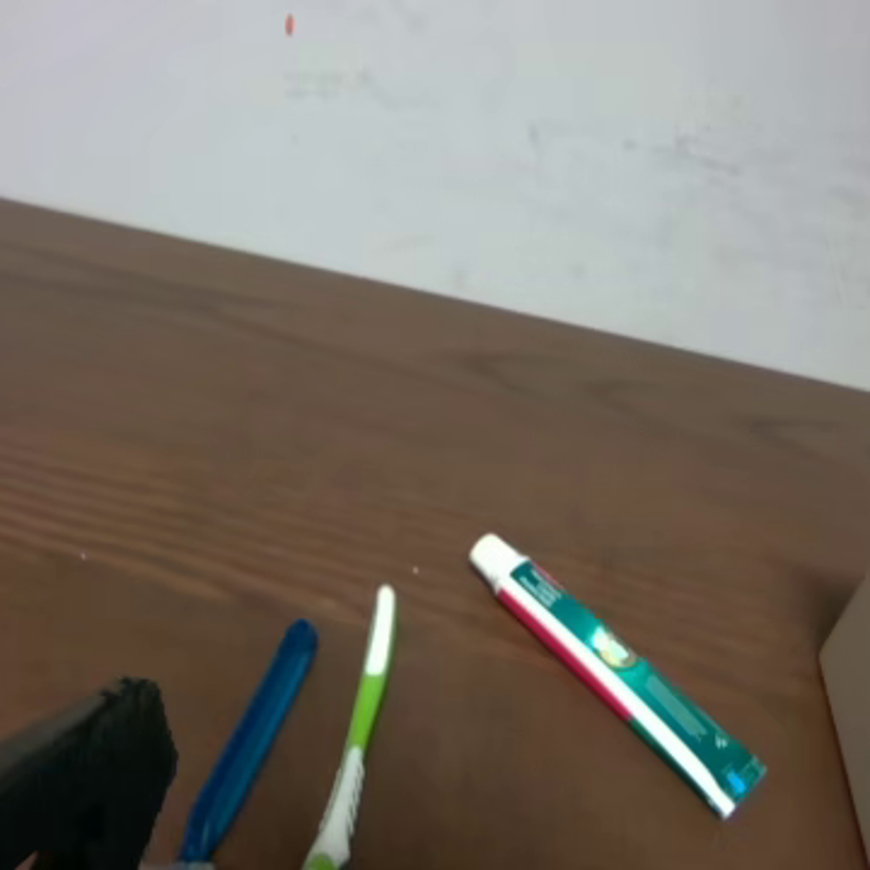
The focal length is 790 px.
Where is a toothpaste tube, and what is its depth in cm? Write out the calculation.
Location: (706, 757)
Opposite edges: (482, 537), (745, 793)
Size in pixels = √((745 - 482)² + (793 - 537)²) = 367 px
Physical size ≈ 14.5 cm
Depth = focal length × physical size / size in pixels = 790 × 14.5 / 367 = 31.2 cm
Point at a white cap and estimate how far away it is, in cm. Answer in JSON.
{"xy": [494, 557], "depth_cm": 34.2}
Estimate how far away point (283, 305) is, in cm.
54.4
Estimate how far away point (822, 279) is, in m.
0.58
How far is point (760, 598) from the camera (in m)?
0.39
